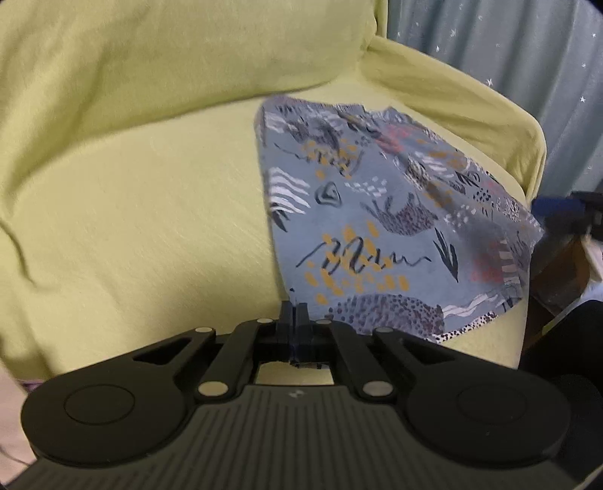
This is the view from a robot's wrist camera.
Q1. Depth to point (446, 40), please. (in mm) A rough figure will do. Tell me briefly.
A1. Roughly 670 millimetres from the viewpoint.

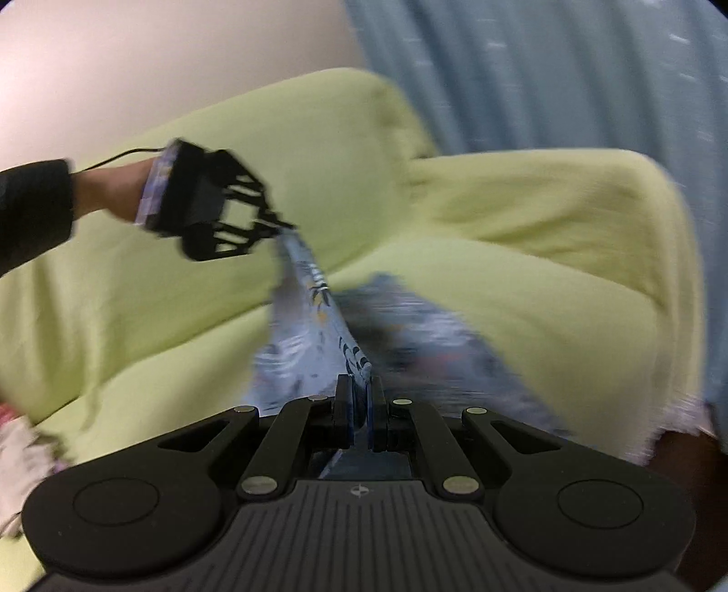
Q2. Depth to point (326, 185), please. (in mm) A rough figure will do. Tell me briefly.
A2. Roughly 624 millimetres from the viewpoint.

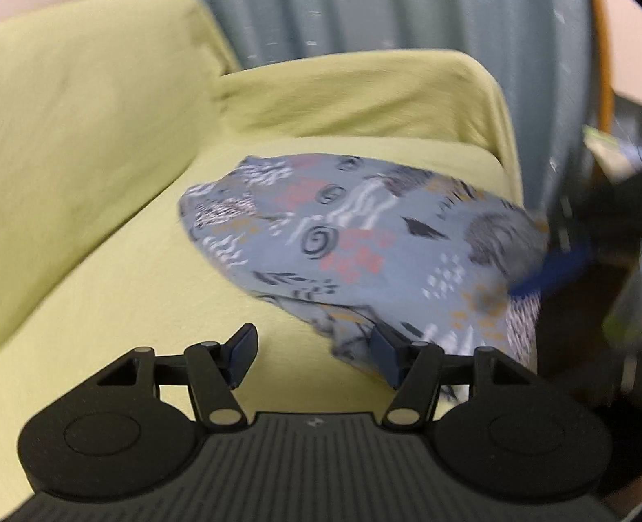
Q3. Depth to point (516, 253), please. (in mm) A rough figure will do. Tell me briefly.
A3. Roughly 246 millimetres from the viewpoint.

